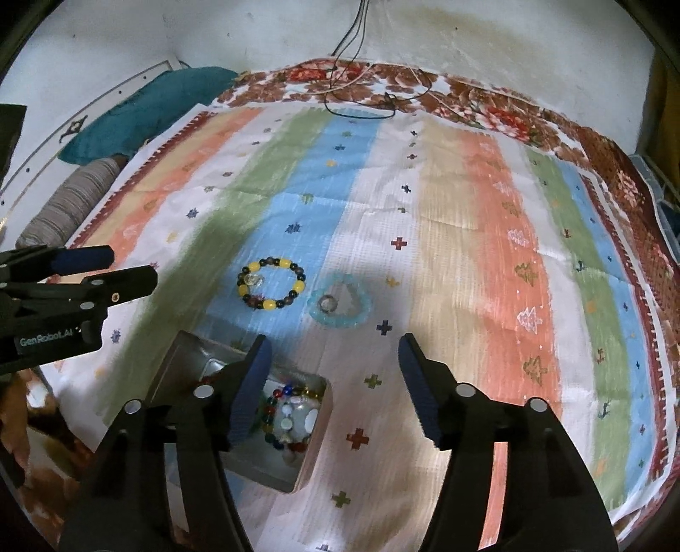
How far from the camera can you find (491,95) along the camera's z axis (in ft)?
1.944

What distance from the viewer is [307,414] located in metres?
0.213

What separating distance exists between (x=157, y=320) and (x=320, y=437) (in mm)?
232

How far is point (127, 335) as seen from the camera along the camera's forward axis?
24.6 centimetres

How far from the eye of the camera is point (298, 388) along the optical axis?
22.1 cm

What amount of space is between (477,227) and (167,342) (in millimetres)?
432

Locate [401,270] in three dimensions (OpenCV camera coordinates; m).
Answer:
(0.072, -0.008, 0.300)

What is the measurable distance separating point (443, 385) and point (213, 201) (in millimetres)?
425

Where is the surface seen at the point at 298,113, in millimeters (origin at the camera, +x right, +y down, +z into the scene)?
(-107, -425, 578)

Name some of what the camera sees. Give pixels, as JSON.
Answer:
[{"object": "open metal box", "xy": [255, 407]}, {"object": "yellow-and-dark bead bracelet", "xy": [272, 288]}, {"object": "light blue bracelet", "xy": [341, 305]}]

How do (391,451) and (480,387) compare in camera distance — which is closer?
(391,451)

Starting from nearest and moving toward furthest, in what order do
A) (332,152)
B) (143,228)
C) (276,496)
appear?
(276,496)
(143,228)
(332,152)

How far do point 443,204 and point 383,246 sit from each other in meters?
0.136

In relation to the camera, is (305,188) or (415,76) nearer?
(305,188)

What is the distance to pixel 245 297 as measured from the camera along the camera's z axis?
0.938 feet

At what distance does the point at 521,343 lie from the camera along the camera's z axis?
0.244 meters

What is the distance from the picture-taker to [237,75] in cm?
75.1

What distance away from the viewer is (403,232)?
33.1cm
